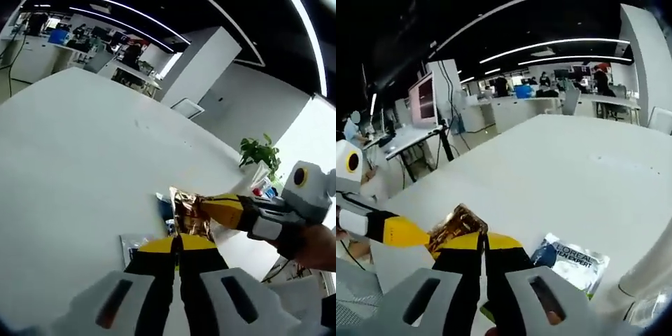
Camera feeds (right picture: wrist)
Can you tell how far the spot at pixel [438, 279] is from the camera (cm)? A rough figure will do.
Seen from the camera, the spot at pixel [438, 279] lies at a depth of 5 centimeters.
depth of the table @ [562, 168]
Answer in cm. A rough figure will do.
The distance between the lens and the table @ [562, 168] is 39 centimeters.
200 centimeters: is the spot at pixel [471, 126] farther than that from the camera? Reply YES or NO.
YES
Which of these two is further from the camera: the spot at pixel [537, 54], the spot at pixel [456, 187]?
As for the spot at pixel [537, 54] and the spot at pixel [456, 187], the farther away is the spot at pixel [537, 54].
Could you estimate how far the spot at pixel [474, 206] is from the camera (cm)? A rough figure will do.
From where the picture was taken, the spot at pixel [474, 206] is about 32 centimeters away.
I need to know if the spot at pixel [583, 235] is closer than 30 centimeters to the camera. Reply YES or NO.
YES
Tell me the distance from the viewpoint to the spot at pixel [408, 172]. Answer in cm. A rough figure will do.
The spot at pixel [408, 172] has a depth from the camera of 142 centimeters.
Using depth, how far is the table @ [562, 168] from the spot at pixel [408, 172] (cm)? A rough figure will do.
The distance separating the table @ [562, 168] and the spot at pixel [408, 172] is roughly 160 centimeters.
